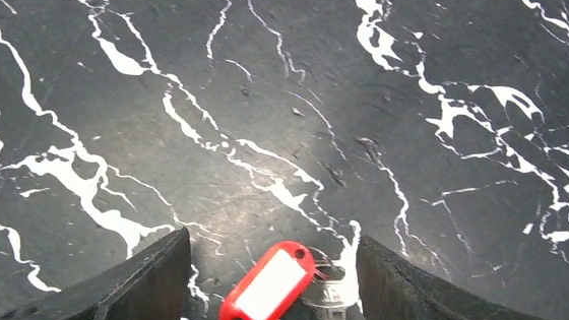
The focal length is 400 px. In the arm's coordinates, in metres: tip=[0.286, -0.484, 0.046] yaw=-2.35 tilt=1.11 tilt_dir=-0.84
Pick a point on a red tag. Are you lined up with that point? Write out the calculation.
Red tag: pixel (258, 300)
Going straight down, the gripper lands at: (262, 247)
Error right in the picture ≈ -0.002 m
Error up in the picture ≈ -0.023 m
Picture right, in the arm's axes = (cos(yaw), sin(yaw)) = (cos(-2.35), sin(-2.35)) = (-0.703, -0.711)
Picture up, in the arm's axes = (-sin(yaw), cos(yaw)) = (0.711, -0.703)
Move = error right × picture right + error up × picture up = -0.002 × (-0.703, -0.711) + (-0.023) × (0.711, -0.703) = (-0.015, 0.018) m
New position = tip + move = (0.286, -0.484) + (-0.015, 0.018) = (0.271, -0.466) m
Length of the move = √((-0.015)² + 0.018²) = 0.023 m
Lined up (within 0.02 m)? 0.023 ≥ 0.02, so no
